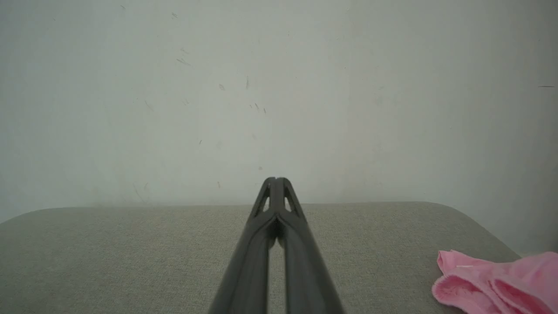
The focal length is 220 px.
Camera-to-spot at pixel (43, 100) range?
54.4 centimetres
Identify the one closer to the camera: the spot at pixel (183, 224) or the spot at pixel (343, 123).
the spot at pixel (183, 224)
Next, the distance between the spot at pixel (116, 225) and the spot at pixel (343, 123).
52.1 centimetres
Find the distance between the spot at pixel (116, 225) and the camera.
40.9 centimetres
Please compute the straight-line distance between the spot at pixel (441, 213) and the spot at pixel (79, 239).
68.1 centimetres
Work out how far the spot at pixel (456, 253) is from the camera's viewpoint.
27.4 centimetres
